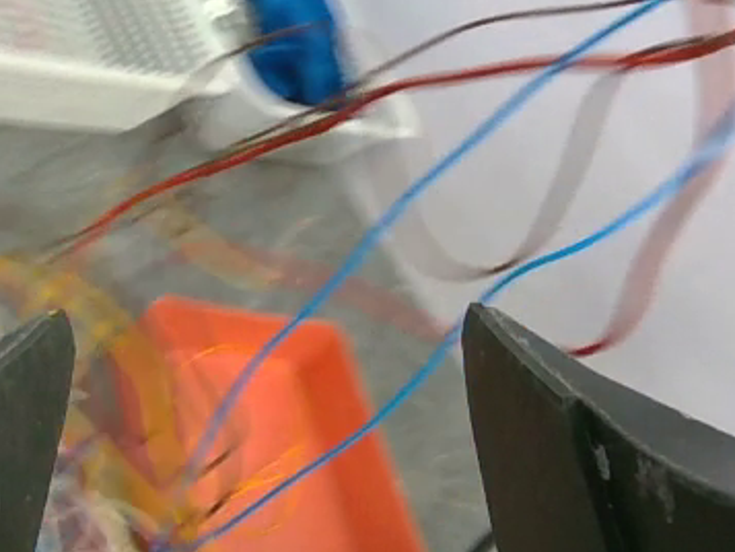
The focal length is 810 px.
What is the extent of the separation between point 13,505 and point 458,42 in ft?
2.683

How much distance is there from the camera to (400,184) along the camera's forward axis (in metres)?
0.915

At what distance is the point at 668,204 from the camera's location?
78.6 centimetres

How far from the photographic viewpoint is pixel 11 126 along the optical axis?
0.578 metres

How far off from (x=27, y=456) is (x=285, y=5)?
698 millimetres

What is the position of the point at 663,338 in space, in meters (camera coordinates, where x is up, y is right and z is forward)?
(-0.059, 0.280, 0.807)

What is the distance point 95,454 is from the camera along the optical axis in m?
0.484

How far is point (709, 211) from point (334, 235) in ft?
1.147

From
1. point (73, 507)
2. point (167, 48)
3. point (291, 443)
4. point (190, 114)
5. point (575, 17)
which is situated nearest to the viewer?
point (73, 507)

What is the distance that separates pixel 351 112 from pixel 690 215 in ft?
1.108

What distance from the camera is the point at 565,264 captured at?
842 mm

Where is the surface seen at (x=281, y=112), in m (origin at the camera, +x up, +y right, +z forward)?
(0.139, -0.074, 0.676)

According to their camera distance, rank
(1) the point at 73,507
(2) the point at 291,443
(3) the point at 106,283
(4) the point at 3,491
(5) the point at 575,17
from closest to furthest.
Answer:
(4) the point at 3,491 < (1) the point at 73,507 < (3) the point at 106,283 < (2) the point at 291,443 < (5) the point at 575,17

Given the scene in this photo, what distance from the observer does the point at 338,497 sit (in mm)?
614

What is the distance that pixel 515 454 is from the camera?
0.122m

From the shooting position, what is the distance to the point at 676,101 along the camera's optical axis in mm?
768

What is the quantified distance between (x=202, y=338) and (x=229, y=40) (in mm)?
309

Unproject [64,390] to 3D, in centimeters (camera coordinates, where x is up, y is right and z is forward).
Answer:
(-2.0, -5.4, 13.9)

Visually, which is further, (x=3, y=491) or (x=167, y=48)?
(x=167, y=48)

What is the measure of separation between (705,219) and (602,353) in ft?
0.535

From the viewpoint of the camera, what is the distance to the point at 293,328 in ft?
1.984

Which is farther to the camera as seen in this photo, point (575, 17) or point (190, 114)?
point (575, 17)

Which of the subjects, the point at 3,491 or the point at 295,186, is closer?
the point at 3,491
